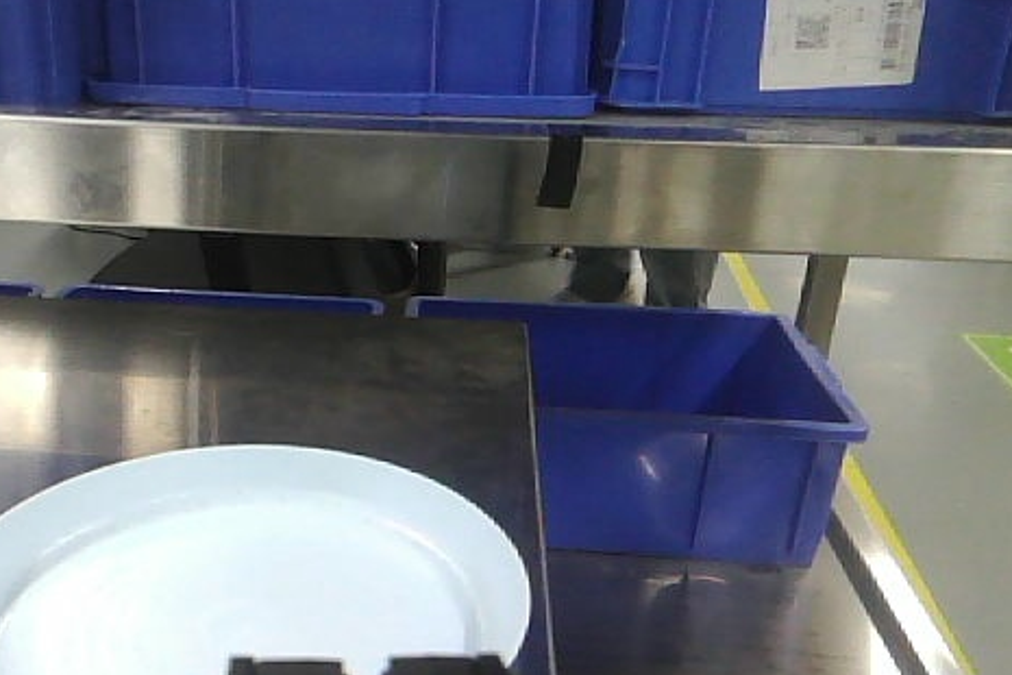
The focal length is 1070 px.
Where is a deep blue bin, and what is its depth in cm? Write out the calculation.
Position in the image: (275, 31)
Opposite edges: (107, 34), (588, 34)
Size in the image = 588 − 107 = 481 px
True size ≈ 32.7 cm
Distance = focal length × true size ÷ size in the image = 1070 × 32.7 ÷ 481 = 72.7 cm
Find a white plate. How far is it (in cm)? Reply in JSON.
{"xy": [90, 619], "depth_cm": 35.1}
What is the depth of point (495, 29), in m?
0.721
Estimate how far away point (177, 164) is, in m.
0.590
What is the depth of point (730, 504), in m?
1.131
